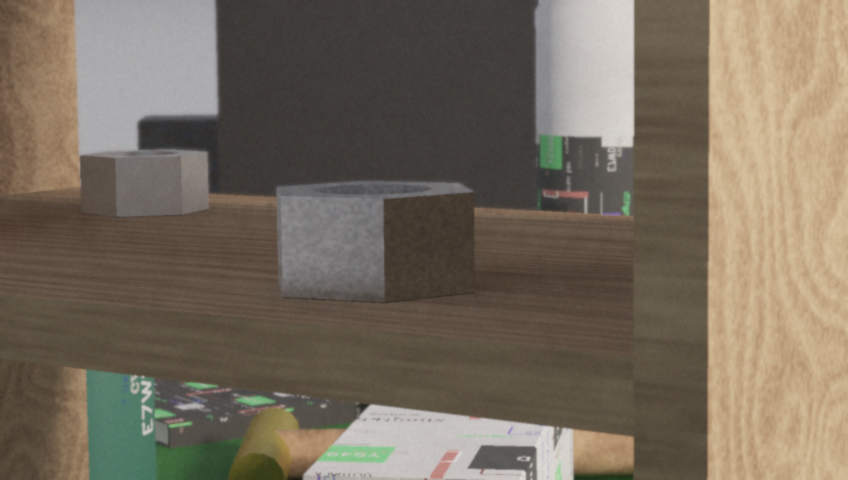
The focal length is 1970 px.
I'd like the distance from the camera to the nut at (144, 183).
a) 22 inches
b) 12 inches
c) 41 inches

a) 22 inches

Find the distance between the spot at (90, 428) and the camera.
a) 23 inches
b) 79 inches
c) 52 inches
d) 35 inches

d) 35 inches

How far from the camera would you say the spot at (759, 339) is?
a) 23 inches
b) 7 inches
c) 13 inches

c) 13 inches

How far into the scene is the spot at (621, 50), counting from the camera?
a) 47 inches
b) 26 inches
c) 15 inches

a) 47 inches

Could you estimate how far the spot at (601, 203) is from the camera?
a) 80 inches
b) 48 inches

b) 48 inches

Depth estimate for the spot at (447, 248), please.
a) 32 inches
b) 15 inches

b) 15 inches

